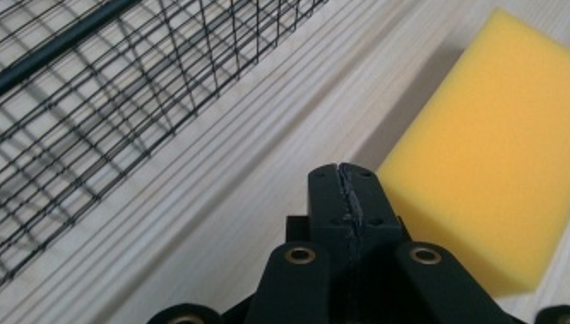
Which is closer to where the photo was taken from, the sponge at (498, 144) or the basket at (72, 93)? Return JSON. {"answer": "sponge"}
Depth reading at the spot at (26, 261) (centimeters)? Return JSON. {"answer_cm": 14.7}
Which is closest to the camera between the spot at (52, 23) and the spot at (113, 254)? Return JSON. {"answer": "spot at (113, 254)"}
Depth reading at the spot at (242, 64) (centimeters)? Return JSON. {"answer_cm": 18.4}
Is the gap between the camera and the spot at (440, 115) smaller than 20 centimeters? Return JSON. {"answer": true}
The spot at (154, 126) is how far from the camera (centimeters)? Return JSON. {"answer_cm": 17.0}
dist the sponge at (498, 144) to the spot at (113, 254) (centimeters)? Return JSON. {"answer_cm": 15.9}
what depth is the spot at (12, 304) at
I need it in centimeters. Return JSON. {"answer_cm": 14.2}
